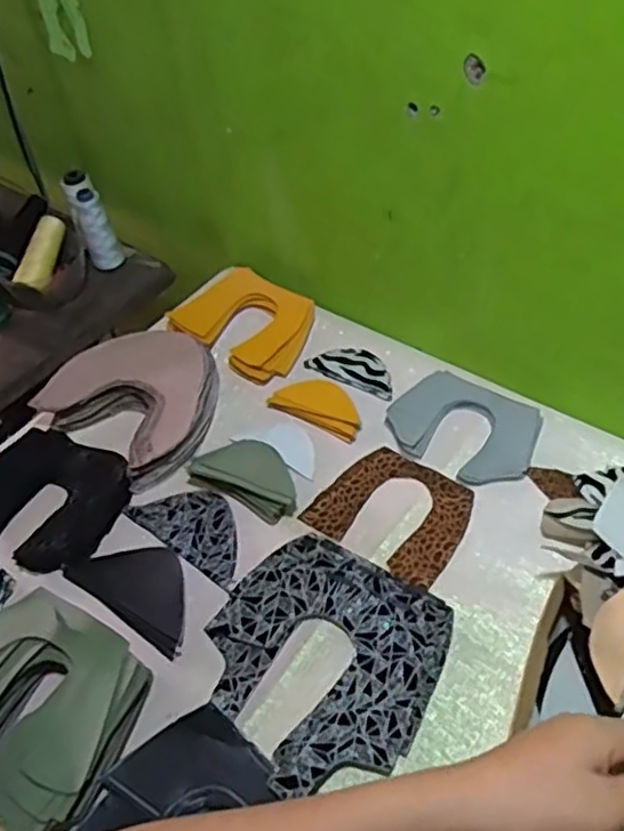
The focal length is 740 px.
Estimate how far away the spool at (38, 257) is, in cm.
100.5
